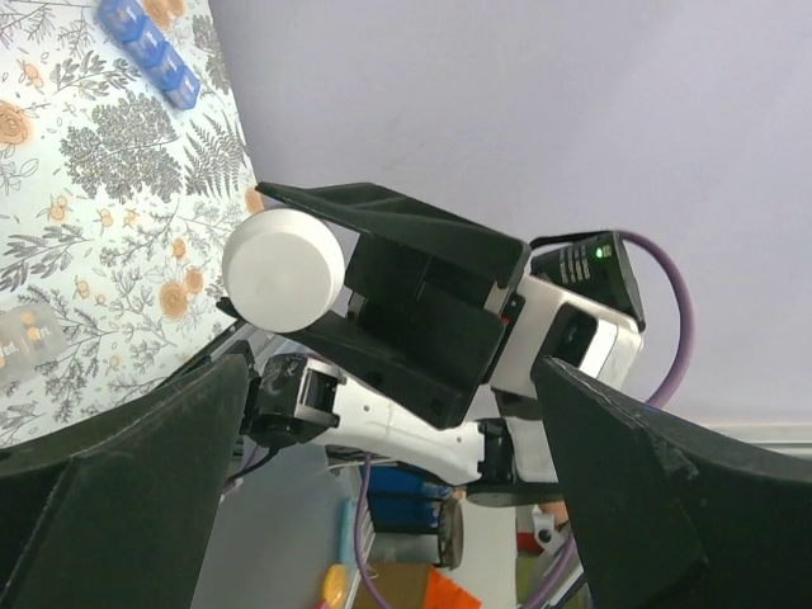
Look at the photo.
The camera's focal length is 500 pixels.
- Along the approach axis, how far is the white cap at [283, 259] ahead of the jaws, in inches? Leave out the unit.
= 1.9
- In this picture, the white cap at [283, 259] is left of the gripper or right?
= left
